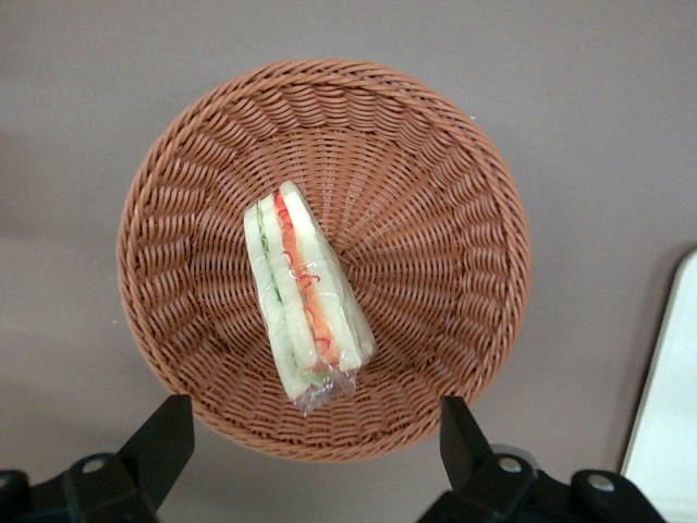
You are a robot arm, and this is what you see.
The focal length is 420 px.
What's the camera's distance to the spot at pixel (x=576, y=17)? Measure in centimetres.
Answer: 31.6 centimetres.
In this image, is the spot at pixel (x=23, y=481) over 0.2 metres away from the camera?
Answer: Nope.
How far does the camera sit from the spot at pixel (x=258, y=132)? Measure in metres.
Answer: 0.311 metres.
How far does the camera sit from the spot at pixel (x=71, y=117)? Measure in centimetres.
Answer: 32.8 centimetres.
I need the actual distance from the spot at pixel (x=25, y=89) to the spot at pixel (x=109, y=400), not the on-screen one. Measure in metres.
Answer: 0.263 metres.
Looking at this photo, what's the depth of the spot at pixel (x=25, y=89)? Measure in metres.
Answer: 0.323 metres.
